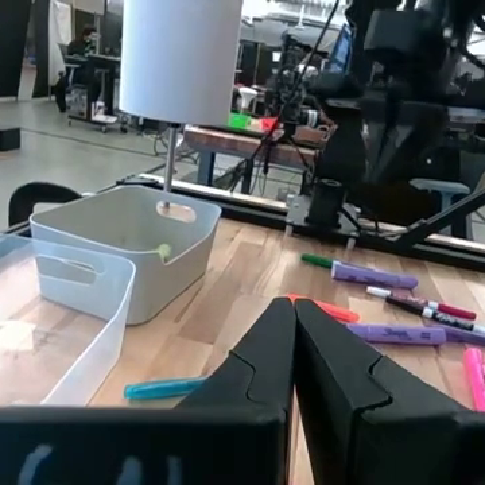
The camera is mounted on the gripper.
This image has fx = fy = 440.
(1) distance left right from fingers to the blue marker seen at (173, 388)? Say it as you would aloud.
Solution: Left: eight centimetres.
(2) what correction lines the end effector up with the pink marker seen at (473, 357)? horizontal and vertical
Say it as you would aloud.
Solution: Right: twenty centimetres, down: twenty centimetres.
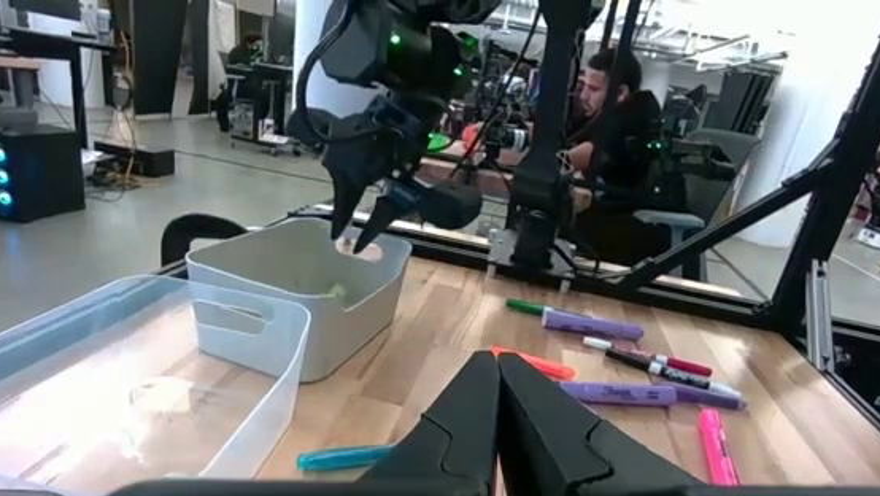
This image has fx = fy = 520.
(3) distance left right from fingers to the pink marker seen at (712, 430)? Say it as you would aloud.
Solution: Right: twenty centimetres.
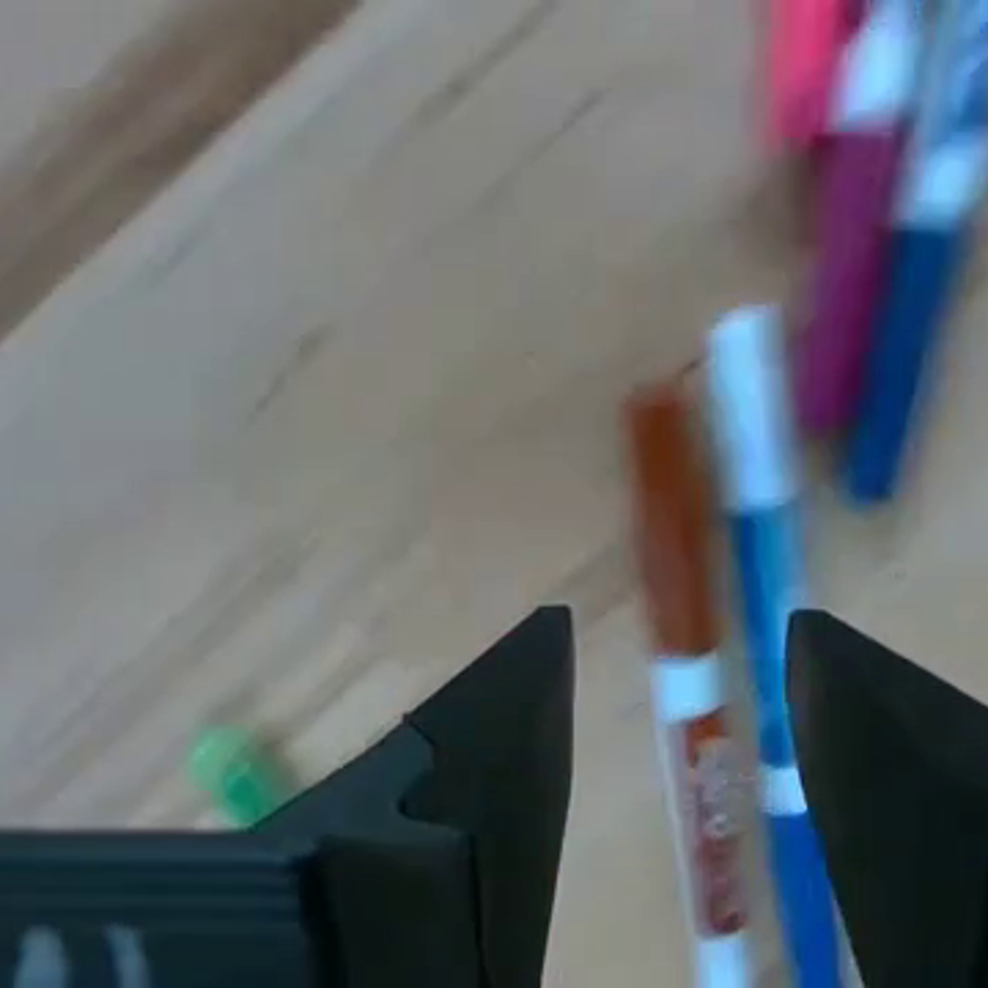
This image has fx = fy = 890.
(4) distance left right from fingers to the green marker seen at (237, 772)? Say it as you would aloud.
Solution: Left: eight centimetres.
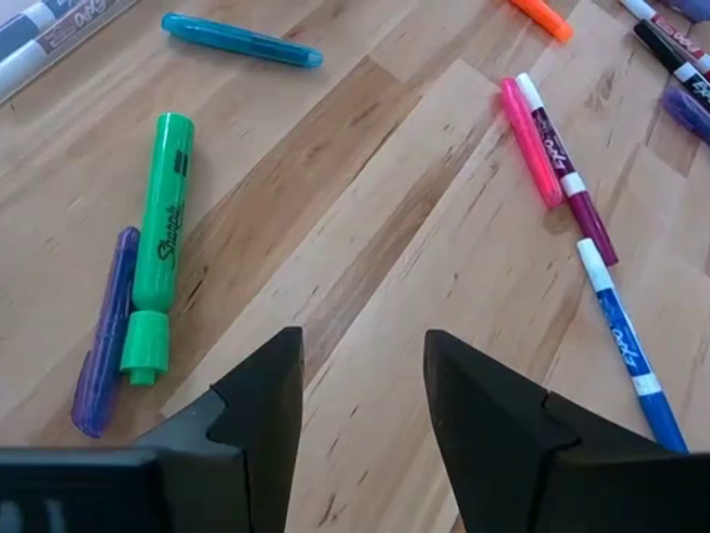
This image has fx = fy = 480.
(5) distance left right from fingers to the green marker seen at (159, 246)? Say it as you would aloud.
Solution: Left: eight centimetres.
